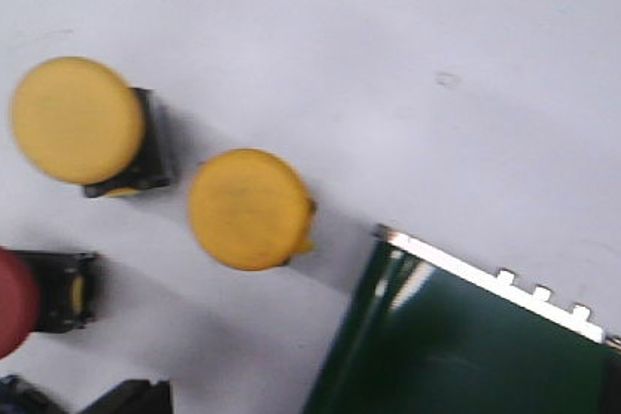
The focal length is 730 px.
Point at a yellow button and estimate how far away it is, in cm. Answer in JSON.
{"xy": [78, 121], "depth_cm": 22.1}
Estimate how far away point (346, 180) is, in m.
0.301
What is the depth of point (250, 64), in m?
0.298
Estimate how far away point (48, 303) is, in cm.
25.7
